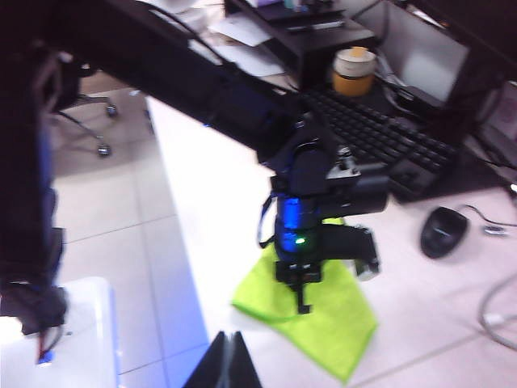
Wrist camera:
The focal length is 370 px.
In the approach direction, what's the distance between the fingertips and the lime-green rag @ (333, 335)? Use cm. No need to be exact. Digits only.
25
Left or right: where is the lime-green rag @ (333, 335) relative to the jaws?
right
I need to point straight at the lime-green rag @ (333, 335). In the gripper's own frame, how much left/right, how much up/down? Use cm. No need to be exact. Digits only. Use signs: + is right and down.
[9, 33]
